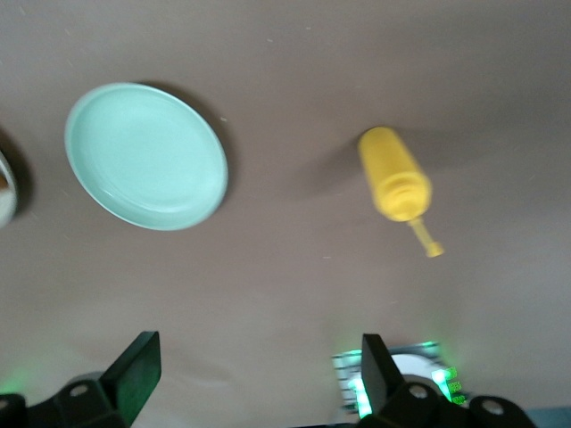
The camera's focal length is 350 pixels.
**Question:** Give me the fingertip distance to the yellow squeeze bottle. Tell me briefly.
**Answer:** 19.6 cm from the fingertips.

